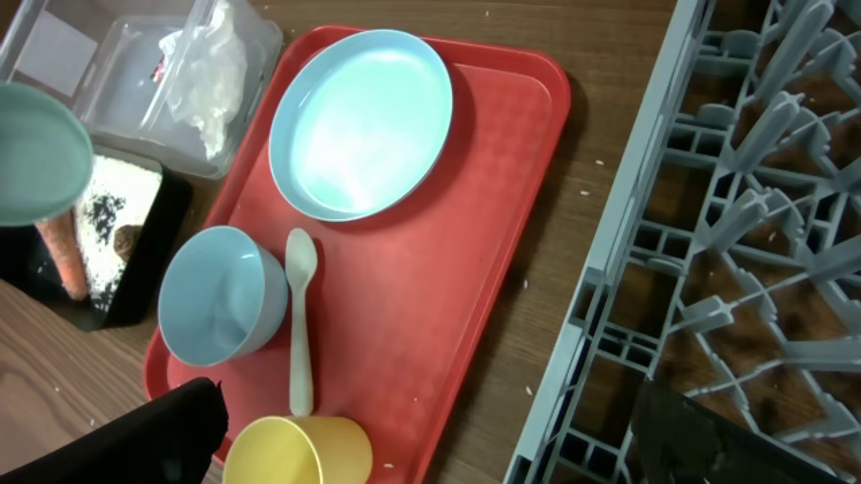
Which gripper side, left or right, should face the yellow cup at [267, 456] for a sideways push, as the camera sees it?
Left
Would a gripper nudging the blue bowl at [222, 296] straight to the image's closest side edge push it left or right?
Left
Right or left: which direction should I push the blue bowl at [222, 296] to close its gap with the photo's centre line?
Right
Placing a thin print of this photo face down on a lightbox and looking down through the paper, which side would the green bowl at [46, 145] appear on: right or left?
Right
